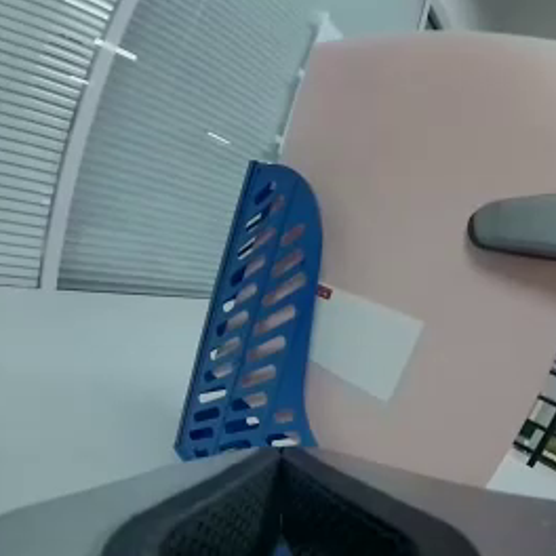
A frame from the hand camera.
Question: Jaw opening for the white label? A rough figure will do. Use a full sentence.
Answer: The true width of the white label is 3 inches.

